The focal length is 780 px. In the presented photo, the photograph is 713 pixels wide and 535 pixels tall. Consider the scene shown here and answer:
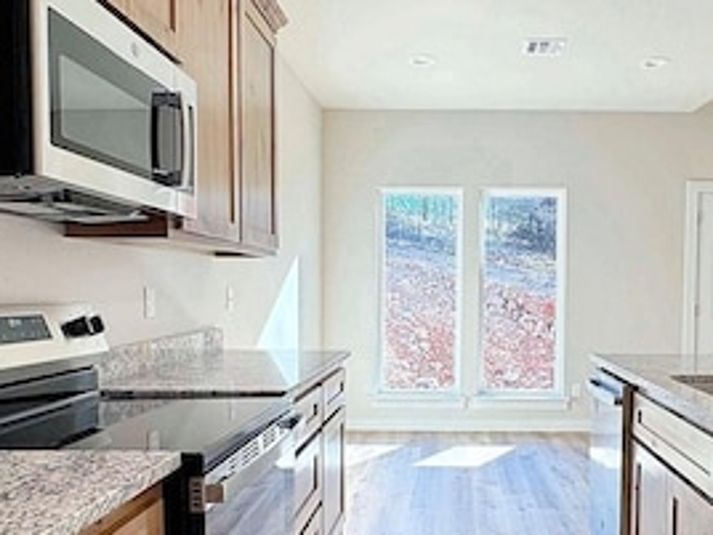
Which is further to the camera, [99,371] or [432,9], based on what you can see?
[432,9]

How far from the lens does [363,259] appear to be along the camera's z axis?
637cm

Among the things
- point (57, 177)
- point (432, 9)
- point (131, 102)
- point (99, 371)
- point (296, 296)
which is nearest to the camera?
point (57, 177)

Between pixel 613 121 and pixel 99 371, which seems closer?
pixel 99 371

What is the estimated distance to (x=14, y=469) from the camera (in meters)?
1.29

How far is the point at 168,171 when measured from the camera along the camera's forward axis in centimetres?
195

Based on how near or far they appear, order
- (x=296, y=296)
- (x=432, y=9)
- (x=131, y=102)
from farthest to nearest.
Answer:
1. (x=296, y=296)
2. (x=432, y=9)
3. (x=131, y=102)

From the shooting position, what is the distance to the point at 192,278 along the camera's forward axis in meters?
3.45

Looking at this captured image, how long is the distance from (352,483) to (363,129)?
302 cm

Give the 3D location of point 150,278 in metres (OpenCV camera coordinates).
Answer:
(-0.74, 0.05, 2.99)

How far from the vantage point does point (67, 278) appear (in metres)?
2.39

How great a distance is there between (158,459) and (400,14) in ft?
10.6

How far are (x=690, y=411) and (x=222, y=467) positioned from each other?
1.19 m

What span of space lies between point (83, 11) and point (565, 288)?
5154 millimetres

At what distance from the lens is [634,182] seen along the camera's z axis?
6.15 metres

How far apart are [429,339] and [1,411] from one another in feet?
15.8

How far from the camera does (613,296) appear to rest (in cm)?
612

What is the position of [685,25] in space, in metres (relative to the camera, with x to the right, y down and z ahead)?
(1.74, -1.27, 4.00)

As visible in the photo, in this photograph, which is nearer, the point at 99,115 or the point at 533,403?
the point at 99,115

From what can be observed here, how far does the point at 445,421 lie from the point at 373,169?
2.13 m

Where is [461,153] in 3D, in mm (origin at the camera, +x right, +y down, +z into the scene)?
(882, -911, 6317)

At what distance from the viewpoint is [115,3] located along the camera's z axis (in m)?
1.77

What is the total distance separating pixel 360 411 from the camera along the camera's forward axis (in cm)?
626
